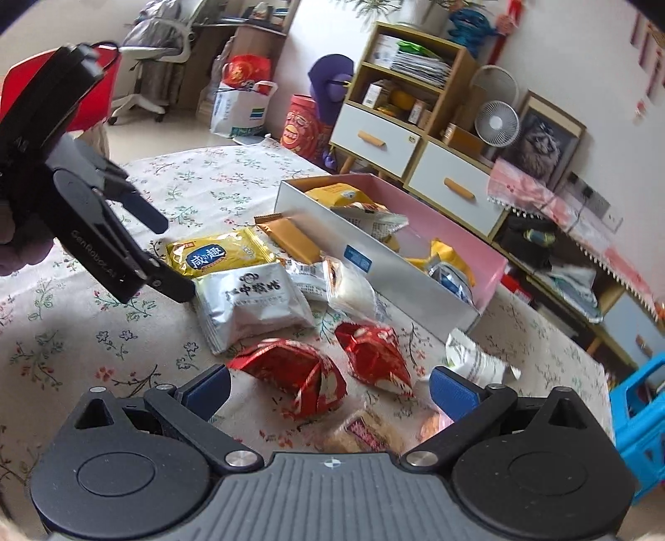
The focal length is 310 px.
From the lens, point (111,409) is about 6.3 cm away.
The distance from the camera to point (267,276) comes out to 22.6 cm.
Comparing point (279,312) and point (333,166), the more distant object is point (333,166).
The camera sees point (161,361) at a depth of 17.0 cm.
